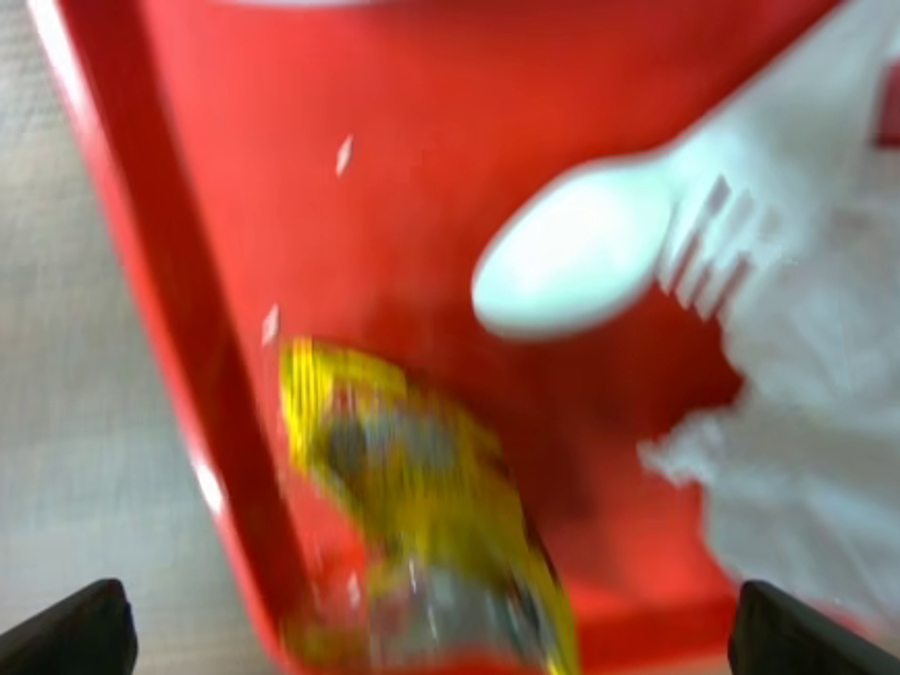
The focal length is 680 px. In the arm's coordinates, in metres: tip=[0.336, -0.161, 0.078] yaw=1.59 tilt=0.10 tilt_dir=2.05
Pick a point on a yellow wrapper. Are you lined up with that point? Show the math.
Yellow wrapper: pixel (433, 511)
Spot straight below the gripper: (408, 399)
Offset right in the picture ≈ 0.004 m
Offset up in the picture ≈ -0.015 m
Picture right, in the arm's axes = (cos(yaw), sin(yaw)) = (cos(1.59), sin(1.59)) = (-0.019, 1.000)
Picture up, in the arm's axes = (-sin(yaw), cos(yaw)) = (-1.000, -0.019)
Move = offset right × picture right + offset up × picture up = 0.004 × (-0.019, 1.000) + (-0.015) × (-1.000, -0.019) = (0.015, 0.004) m
Goal = tip + move = (0.336, -0.161) + (0.015, 0.004) = (0.351, -0.157) m
Length of the move = √(0.015² + 0.004²) = 0.016 m
Lined up (within 0.02 m)? 0.016 < 0.02, so yes
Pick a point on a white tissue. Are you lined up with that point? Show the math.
White tissue: pixel (886, 329)
Spot straight below the gripper: (408, 399)
Offset right in the picture ≈ 0.097 m
Offset up in the picture ≈ 0.024 m
Picture right, in the arm's axes = (cos(yaw), sin(yaw)) = (cos(1.59), sin(1.59)) = (-0.019, 1.000)
Picture up, in the arm's axes = (-sin(yaw), cos(yaw)) = (-1.000, -0.019)
Move = offset right × picture right + offset up × picture up = 0.097 × (-0.019, 1.000) + 0.024 × (-1.000, -0.019) = (-0.026, 0.097) m
Goal = tip + move = (0.336, -0.161) + (-0.026, 0.097) = (0.310, -0.064) m
Length of the move = √((-0.026)² + 0.097²) = 0.100 m
Lined up (within 0.02 m)? 0.100 ≥ 0.02, so no
